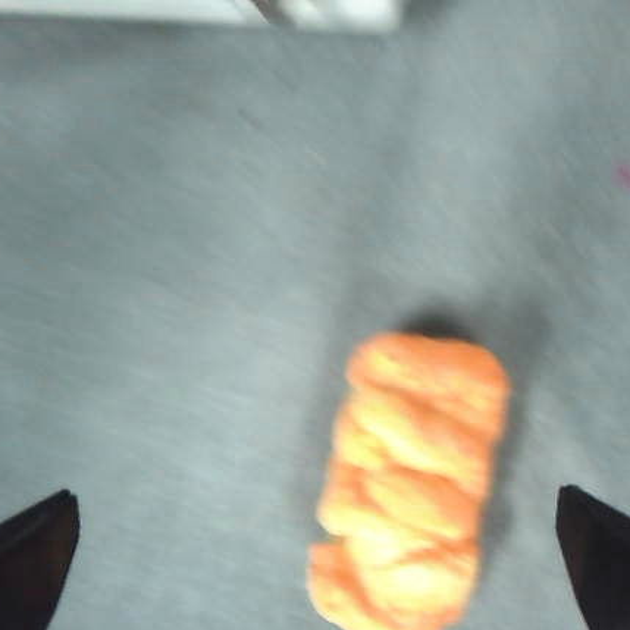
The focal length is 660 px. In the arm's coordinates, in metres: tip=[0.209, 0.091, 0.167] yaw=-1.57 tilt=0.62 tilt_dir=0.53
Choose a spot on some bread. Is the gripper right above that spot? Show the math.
Bread: at (411, 485)
Going straight down, the gripper lands at: (421, 486)
Offset right in the image: about -0.003 m
Offset up in the image: about 0.000 m
Image right, in the arm's axes = (cos(yaw), sin(yaw)) = (cos(-1.57), sin(-1.57)) = (0.001, -1.000)
Image up, in the arm's axes = (-sin(yaw), cos(yaw)) = (1.000, 0.001)
Move = offset right * image right + offset up * image up = -0.003 * (0.001, -1.000) + 0.000 * (1.000, 0.001) = (0.000, 0.003) m
Goal = tip + move = (0.209, 0.091) + (0.000, 0.003) = (0.209, 0.094) m
Distance to move = sqrt(0.000^2 + 0.003^2) = 0.003 m
Lined up (within 0.02 m)? 0.003 < 0.02, so yes
